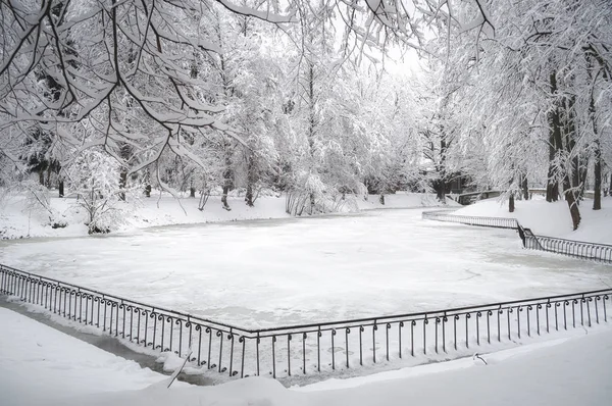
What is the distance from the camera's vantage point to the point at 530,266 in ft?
45.9

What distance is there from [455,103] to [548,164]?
7216mm

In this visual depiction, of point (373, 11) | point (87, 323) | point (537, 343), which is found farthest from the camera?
point (87, 323)

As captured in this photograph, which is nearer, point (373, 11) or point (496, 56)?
point (373, 11)

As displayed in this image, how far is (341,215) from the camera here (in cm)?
3978

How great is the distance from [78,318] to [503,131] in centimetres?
1909

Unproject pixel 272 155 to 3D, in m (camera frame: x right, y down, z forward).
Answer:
(-2.65, -3.79, 32.28)

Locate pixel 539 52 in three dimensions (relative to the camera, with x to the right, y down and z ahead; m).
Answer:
(6.85, -4.42, 11.88)

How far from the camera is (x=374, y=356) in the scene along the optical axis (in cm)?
628

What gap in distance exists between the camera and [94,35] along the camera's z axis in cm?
505

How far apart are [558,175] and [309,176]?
825 inches

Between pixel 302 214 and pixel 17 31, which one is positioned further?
pixel 302 214

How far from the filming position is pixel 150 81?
23.9ft

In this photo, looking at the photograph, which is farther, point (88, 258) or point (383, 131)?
point (383, 131)

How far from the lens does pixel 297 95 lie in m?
5.62

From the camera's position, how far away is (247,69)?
3228 cm

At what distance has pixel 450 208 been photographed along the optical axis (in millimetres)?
50469

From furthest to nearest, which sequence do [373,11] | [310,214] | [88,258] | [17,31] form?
[310,214] → [88,258] → [17,31] → [373,11]

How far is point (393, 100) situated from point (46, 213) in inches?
1836

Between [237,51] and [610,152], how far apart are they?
83.2 ft

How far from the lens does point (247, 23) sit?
35906 millimetres

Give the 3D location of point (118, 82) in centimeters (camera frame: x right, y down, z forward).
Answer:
(-170, -110, 368)

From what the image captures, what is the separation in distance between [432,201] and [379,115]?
18433 millimetres
